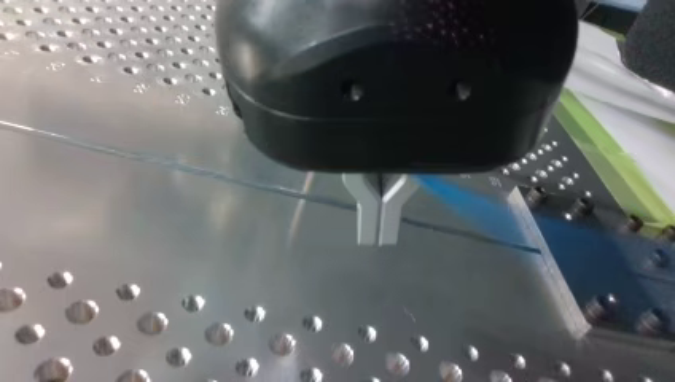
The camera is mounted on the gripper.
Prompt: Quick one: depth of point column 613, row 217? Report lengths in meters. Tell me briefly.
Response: 0.30 m from the camera.

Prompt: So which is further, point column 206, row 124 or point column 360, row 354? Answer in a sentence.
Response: That would be point column 206, row 124.

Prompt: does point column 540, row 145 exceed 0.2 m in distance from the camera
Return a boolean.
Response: True

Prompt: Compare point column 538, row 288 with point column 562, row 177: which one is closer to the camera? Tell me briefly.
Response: Point column 538, row 288, by the look of it.

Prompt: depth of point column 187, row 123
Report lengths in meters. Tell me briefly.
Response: 0.23 m or so.

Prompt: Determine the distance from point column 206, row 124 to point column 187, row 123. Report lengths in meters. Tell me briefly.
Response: ~0.01 m

